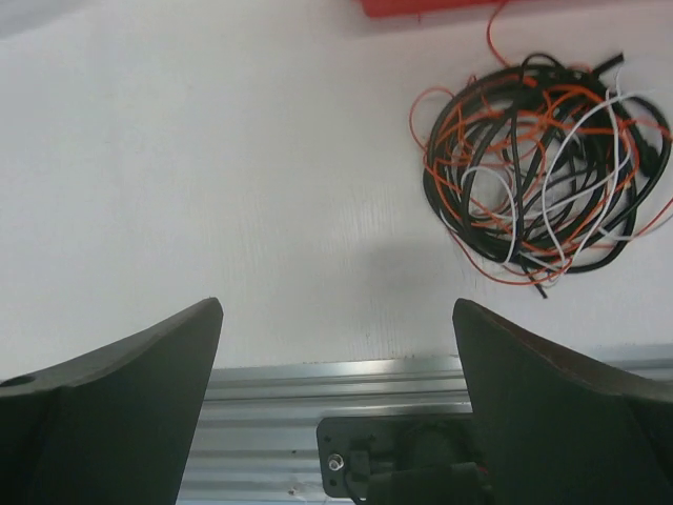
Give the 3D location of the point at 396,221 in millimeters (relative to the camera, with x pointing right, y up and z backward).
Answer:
(50, 31, -346)

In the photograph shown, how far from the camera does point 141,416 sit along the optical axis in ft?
0.288

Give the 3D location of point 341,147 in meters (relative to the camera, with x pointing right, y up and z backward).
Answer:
(0.003, 0.094, -0.350)

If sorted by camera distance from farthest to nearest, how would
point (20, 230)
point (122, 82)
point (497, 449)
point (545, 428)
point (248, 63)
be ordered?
point (20, 230)
point (122, 82)
point (248, 63)
point (497, 449)
point (545, 428)

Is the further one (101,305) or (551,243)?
(101,305)

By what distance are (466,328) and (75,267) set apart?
416mm

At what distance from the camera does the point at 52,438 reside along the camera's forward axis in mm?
61

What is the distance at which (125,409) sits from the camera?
0.267ft

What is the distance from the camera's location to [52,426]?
6.1 cm

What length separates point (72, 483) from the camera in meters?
0.069

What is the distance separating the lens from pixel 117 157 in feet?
1.285

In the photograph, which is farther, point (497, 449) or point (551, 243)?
point (551, 243)

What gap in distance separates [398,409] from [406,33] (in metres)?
0.314

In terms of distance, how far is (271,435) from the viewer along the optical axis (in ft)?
1.256

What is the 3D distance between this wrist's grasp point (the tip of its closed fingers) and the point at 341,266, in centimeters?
21.0

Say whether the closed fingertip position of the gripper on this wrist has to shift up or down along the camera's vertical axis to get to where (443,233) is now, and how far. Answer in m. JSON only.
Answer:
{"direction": "up", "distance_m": 0.038}

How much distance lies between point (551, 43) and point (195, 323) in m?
0.338

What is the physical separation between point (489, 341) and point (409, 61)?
29.1 cm

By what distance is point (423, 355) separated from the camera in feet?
1.154

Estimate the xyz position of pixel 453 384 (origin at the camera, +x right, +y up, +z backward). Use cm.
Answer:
(9.9, -10.8, -34.8)

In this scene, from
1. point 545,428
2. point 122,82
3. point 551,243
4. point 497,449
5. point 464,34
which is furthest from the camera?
point 122,82

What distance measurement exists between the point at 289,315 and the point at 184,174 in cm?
16.3

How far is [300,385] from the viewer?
0.375m

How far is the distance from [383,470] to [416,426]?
92mm

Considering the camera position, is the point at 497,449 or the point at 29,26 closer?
the point at 497,449

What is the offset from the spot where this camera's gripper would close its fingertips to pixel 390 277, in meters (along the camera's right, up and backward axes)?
(0.047, 0.001, -0.202)

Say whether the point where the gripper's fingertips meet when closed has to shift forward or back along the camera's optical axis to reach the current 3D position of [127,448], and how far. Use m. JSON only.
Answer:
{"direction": "back", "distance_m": 0.067}
